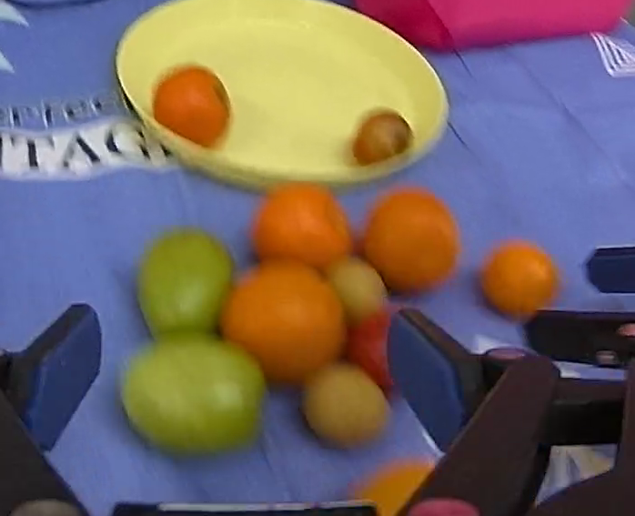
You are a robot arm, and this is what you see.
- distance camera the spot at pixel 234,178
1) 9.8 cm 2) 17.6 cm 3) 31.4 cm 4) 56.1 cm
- 3
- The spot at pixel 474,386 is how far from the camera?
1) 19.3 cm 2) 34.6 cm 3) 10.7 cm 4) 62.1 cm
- 3
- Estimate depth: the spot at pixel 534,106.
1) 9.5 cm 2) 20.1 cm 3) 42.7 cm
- 3
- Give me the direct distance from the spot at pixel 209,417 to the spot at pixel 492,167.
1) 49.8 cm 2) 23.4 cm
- 2
